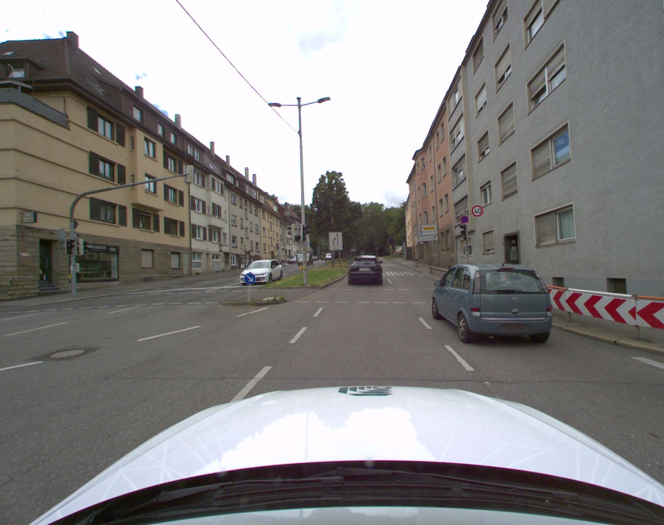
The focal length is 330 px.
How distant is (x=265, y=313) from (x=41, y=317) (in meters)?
7.20

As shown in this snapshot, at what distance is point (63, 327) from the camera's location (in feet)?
29.5

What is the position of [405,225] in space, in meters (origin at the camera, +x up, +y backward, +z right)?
(8.49, -74.18, 17.26)

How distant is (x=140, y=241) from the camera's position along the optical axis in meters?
27.6

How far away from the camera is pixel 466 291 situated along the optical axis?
623 centimetres

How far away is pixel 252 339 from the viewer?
6.88 meters

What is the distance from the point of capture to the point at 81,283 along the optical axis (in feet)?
72.4

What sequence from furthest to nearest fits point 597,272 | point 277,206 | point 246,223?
1. point 277,206
2. point 246,223
3. point 597,272

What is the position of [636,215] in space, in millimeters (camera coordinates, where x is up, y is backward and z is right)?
(1171, -7612, 7774)

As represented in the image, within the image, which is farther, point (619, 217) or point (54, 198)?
point (54, 198)

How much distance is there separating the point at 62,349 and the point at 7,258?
16452 millimetres

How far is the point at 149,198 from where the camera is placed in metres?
28.1

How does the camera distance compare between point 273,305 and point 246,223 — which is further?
point 246,223

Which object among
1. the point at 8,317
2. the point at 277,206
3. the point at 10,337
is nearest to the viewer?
the point at 10,337

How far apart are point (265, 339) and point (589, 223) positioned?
10.0 meters

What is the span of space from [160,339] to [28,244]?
57.0 ft

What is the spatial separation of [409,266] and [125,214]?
83.1 feet

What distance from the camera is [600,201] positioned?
29.0 feet

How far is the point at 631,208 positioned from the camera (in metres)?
7.74

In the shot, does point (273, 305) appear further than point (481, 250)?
No

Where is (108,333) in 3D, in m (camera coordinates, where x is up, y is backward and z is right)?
(-1.57, -7.79, -4.96)

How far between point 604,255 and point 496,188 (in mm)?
8249

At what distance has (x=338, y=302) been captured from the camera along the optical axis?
39.6ft
